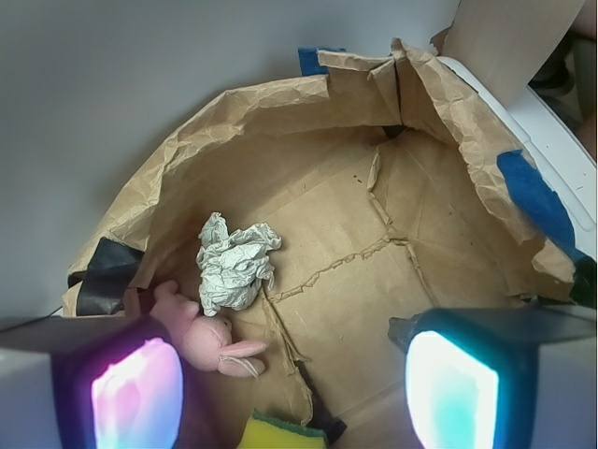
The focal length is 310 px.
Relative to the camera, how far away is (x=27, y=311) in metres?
0.27

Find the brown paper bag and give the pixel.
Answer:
(308,103)

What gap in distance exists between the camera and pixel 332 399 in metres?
0.21

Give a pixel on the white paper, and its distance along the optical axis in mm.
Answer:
(234, 261), 199 mm

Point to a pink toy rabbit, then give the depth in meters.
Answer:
(210, 332), 0.203 meters

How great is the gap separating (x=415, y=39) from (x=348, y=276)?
0.638ft

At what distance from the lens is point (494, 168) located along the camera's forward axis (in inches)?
5.19

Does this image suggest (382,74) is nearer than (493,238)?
Yes

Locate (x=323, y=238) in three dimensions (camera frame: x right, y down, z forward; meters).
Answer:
(0.031, 0.008, 0.239)

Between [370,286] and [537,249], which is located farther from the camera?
[370,286]

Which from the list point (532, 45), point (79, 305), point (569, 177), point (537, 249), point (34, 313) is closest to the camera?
point (537, 249)

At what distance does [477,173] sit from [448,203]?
0.10 m

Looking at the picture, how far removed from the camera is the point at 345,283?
0.750 feet

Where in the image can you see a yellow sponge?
(285,436)

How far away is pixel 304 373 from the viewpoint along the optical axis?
220 mm

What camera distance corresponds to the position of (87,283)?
149 millimetres

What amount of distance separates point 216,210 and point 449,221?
0.18 metres

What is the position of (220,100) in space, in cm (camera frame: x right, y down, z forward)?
(-3.6, -7.2, 17.1)

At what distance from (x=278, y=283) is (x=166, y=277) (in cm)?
9.2

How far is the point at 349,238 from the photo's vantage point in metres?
0.24

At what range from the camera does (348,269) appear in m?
0.23
